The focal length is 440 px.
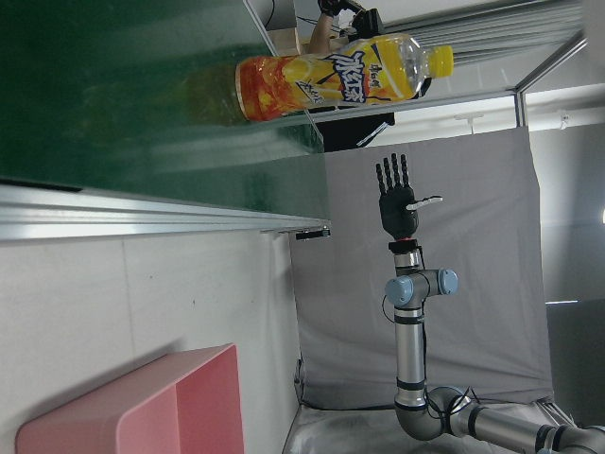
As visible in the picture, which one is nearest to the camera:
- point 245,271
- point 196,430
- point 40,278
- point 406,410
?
point 40,278

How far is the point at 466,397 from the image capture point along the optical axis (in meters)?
1.25

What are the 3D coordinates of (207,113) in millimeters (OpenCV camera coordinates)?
(-77, -91, 351)

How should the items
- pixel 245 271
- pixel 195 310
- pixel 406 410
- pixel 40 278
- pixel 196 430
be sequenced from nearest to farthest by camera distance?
1. pixel 40 278
2. pixel 196 430
3. pixel 195 310
4. pixel 245 271
5. pixel 406 410

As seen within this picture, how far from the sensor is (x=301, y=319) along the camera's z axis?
1731 millimetres

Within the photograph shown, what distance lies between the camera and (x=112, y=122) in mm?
212

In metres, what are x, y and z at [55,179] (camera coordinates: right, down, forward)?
(-0.096, -0.018, 0.169)

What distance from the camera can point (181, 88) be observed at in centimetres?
30.1

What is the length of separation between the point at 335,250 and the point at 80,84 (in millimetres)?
1525

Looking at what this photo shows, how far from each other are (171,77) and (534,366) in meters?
1.73

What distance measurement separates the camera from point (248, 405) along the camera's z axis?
102.0 cm

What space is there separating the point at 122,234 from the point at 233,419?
525mm

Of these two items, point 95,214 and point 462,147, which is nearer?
point 95,214

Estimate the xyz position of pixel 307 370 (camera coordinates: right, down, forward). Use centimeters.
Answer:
(1.6, 56.8, 172.5)

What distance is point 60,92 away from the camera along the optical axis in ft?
0.57

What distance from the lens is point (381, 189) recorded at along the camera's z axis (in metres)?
1.38

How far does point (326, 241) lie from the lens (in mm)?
1694

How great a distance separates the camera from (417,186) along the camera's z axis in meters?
1.65

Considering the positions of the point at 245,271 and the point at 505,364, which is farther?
the point at 505,364

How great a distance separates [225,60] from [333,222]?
1.29m

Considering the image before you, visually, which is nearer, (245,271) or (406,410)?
(245,271)

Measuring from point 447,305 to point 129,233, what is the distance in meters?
1.58

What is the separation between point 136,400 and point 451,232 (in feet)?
4.68
